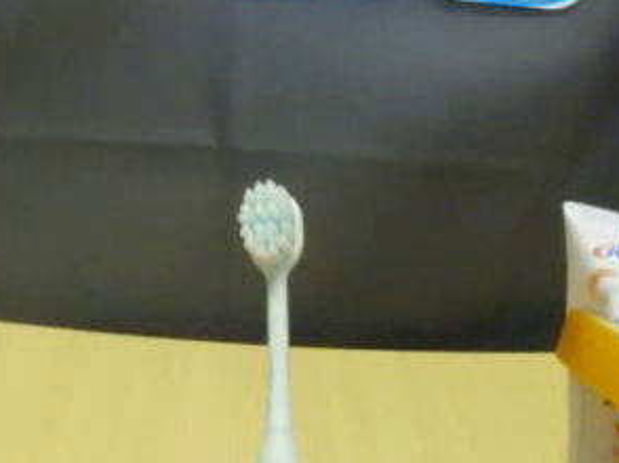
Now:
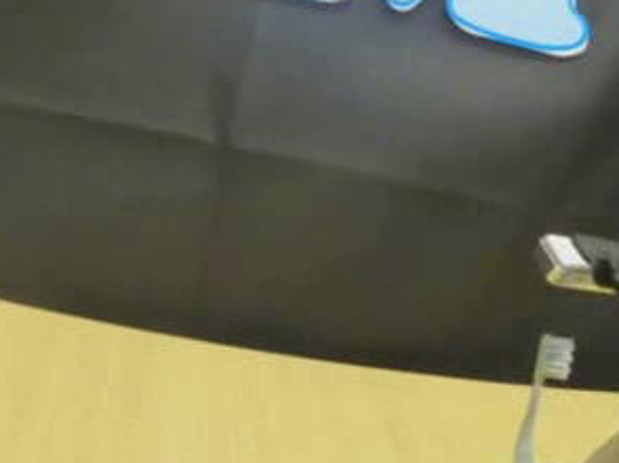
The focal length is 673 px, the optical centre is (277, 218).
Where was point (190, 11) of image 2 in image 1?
[173, 21]
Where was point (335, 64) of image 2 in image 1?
[325, 52]
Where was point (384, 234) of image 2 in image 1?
[407, 214]
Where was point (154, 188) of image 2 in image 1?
[172, 197]
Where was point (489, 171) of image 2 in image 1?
[500, 138]
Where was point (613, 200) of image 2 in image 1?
out of view
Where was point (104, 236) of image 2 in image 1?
[133, 249]
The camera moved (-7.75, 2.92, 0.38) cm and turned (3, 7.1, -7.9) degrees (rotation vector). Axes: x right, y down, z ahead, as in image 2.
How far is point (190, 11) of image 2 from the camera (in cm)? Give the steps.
Match in image 1: (173, 21)
Lens distortion: too large to triangulate
Estimated depth ≈ 73.0 cm
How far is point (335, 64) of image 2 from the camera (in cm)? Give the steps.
Match in image 1: (325, 52)
Lens distortion: too large to triangulate
Estimated depth ≈ 76.3 cm
